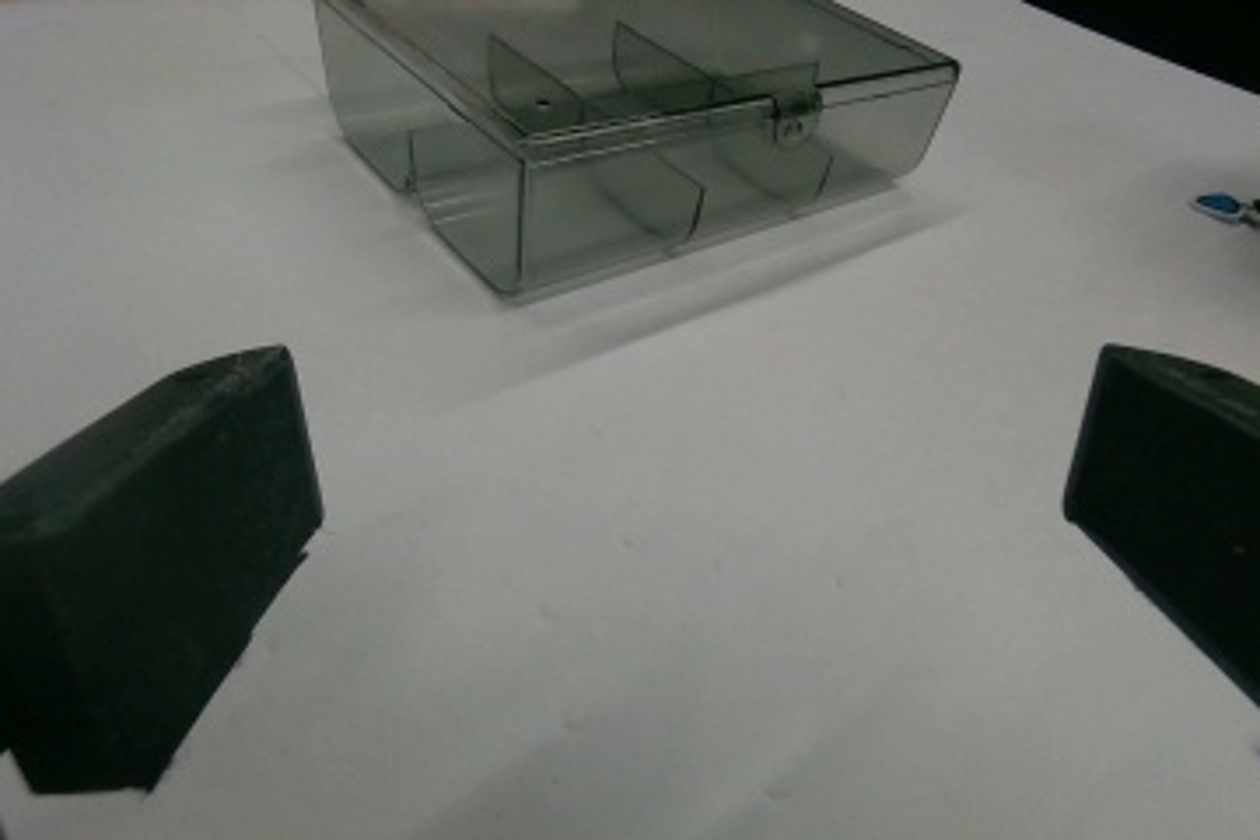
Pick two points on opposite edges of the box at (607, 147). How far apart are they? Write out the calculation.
Real size ≈ 20.5 cm
Edge pixels: (355, 147), (925, 147)
Apparent size = 925 - 355 = 570 px
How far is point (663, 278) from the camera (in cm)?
23.3
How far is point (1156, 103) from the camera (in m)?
0.451
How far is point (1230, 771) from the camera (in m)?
0.146
